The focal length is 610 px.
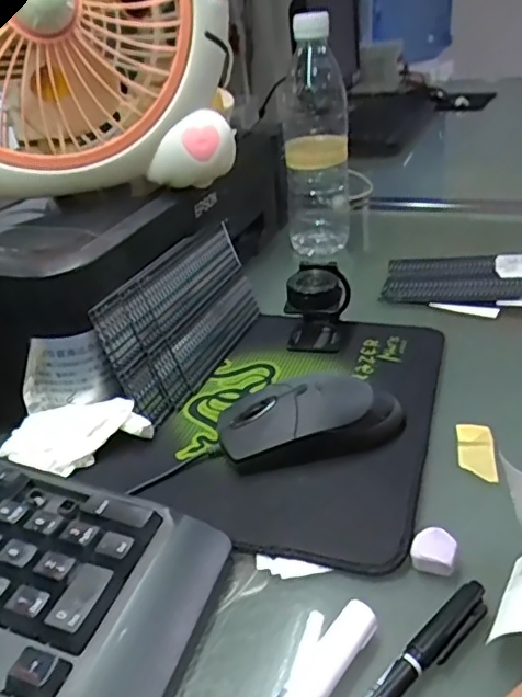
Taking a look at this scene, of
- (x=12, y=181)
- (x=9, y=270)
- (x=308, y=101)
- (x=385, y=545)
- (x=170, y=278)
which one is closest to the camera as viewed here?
(x=385, y=545)

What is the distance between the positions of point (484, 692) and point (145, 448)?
8.94 inches

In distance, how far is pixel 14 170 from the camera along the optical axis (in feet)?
1.280

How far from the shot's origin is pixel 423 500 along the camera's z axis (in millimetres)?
339

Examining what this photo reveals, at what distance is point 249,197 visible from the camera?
2.068 ft

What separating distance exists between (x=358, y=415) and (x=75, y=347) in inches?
6.89

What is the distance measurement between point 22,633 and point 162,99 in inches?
12.90

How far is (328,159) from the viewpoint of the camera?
0.583 meters

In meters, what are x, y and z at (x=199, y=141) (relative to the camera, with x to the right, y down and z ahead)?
(-0.044, -0.147, 0.432)

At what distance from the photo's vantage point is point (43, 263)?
355 mm

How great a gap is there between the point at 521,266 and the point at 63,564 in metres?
0.473

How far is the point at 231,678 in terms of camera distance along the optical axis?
0.842 ft

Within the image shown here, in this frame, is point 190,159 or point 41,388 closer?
point 41,388

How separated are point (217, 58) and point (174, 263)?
0.479ft

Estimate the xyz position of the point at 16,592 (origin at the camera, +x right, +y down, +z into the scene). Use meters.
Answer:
(-0.103, 0.102, 0.259)

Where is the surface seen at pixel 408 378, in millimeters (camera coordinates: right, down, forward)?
(104, 21, 433)

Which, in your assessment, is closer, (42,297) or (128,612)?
(128,612)

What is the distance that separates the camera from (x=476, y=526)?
12.40 inches

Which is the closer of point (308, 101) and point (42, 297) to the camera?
point (42, 297)

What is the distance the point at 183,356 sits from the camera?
43.3 cm

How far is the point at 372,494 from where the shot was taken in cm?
33.0

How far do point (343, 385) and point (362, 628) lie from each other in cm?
14.9

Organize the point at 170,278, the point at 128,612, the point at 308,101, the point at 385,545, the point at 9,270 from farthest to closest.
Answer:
the point at 308,101 > the point at 170,278 > the point at 9,270 > the point at 385,545 > the point at 128,612
